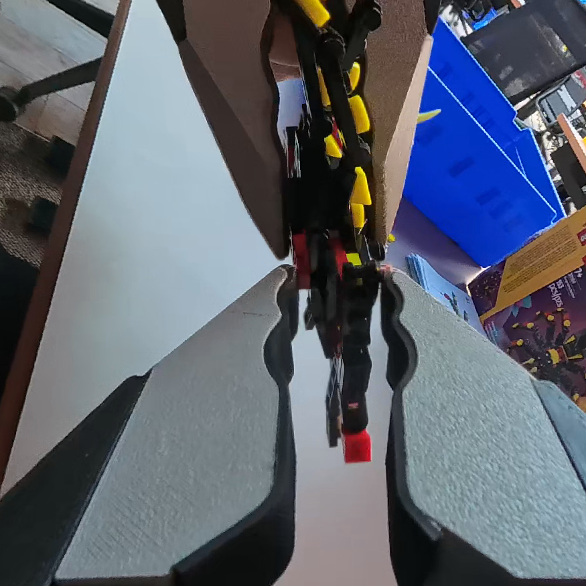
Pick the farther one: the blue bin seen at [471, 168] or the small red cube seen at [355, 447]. blue bin
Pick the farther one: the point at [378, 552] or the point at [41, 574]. point at [378, 552]
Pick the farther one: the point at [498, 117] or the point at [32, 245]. point at [32, 245]
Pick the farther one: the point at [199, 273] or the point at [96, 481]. point at [199, 273]
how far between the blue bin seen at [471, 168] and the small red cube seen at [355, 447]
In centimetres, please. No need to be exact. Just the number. 44
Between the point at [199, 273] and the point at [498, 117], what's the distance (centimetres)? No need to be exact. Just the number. 54
